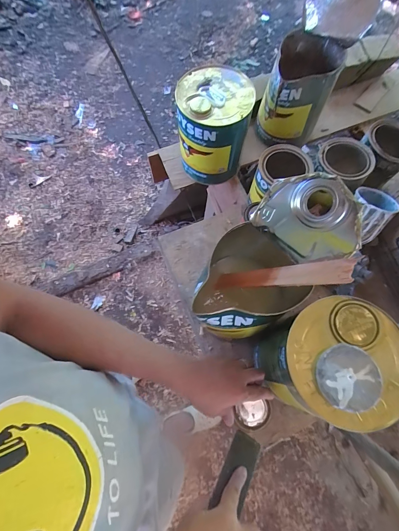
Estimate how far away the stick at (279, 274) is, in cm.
43.1
